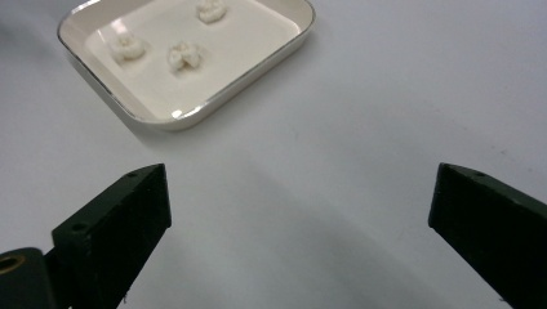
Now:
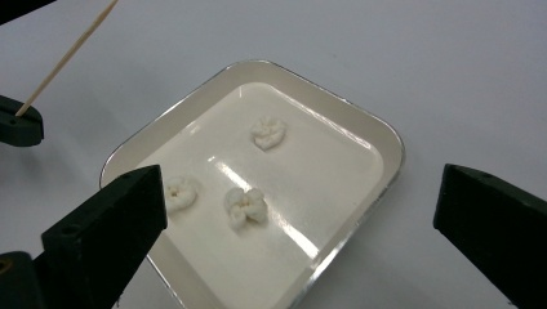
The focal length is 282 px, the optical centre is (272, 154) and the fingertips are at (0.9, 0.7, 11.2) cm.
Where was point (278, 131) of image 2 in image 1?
[219, 7]
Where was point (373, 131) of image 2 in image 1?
[296, 12]
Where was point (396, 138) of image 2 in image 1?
[309, 7]
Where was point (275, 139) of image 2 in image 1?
[216, 14]
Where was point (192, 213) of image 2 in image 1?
[140, 63]
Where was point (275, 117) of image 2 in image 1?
out of view
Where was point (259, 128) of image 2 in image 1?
[203, 3]
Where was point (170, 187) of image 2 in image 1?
[121, 39]
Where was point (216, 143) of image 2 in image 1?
[163, 13]
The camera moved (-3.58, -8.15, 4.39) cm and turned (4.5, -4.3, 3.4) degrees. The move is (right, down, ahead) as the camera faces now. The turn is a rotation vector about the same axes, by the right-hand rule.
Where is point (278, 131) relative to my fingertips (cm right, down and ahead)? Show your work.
In image 1: (219, 7)
Lens distortion: small
Corrected for the turn = (219, 7) rotated by (-4.5, 4.3, -3.4) degrees = (235, 38)
Parallax in y = 38 - 131 = -93 px
Pixels from centre = 38 - 154 = -116 px
Depth = (focal length * move down - pixels from centre * move ahead) / parallax = (282 * (-8.15) - (-116) * 4.39) / (-93) = (-2298.3 - (-509.24)) / (-93) = -1789.06 / (-93) = 19.2 cm
Right of the camera = (x - centre x) * depth / focal length = (278 - 272) * 19.2 / 282 = 0.4 cm
Down from the camera = (y - centre y) * depth / focal length = (131 - 154) * 19.2 / 282 = -1.6 cm
Offset = (right, down, depth) - fingertips = (0.4, -1.6, 19.2) - (0.9, 0.7, 11.2) = (-0.5, -2.3, 8.0) cm
If I closed now, would that point be between the fingertips? no
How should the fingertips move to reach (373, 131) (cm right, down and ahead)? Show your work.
In image 1: (296, 12)
Lens distortion: small
Corrected for the turn = (296, 12) rotated by (-4.5, 4.3, -3.4) degrees = (309, 36)
Parallax in y = 36 - 131 = -95 px
Pixels from centre = 36 - 154 = -118 px
Depth = (focal length * move down - pixels from centre * move ahead) / parallax = (282 * (-8.15) - (-118) * 4.39) / (-95) = (-2298.3 - (-518.02)) / (-95) = -1780.28 / (-95) = 18.7 cm
Right of the camera = (x - centre x) * depth / focal length = (373 - 272) * 18.7 / 282 = 6.7 cm
Down from the camera = (y - centre y) * depth / focal length = (131 - 154) * 18.7 / 282 = -1.5 cm
Offset = (right, down, depth) - fingertips = (6.7, -1.5, 18.7) - (0.9, 0.7, 11.2) = (5.8, -2.2, 7.5) cm
If I closed now, would that point be between the fingertips? no
